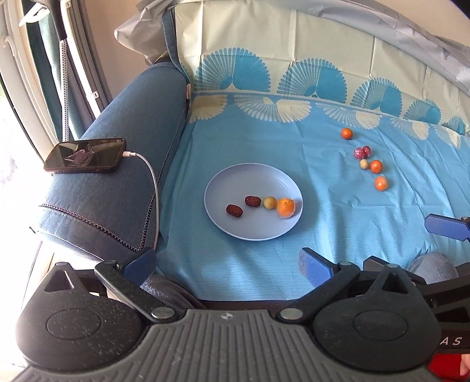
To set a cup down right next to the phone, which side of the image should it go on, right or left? Left.
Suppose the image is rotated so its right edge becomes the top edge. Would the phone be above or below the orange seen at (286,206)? Below.
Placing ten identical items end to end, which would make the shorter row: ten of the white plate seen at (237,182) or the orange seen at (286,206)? The orange.
